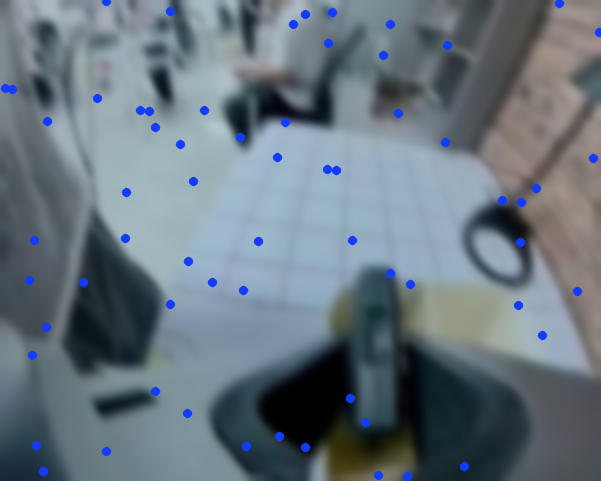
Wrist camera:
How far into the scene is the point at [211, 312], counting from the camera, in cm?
25

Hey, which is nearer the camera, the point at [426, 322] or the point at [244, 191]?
point at [426, 322]

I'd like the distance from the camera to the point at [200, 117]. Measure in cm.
219

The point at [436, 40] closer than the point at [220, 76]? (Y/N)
Y

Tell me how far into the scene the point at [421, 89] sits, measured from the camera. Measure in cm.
61

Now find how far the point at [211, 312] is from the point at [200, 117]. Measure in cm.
253

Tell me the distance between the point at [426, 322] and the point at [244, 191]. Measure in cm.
33

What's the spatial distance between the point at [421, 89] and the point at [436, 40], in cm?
65

